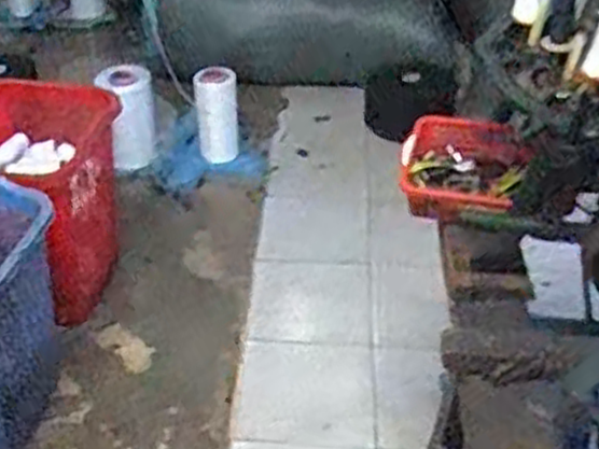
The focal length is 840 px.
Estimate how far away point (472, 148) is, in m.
1.135
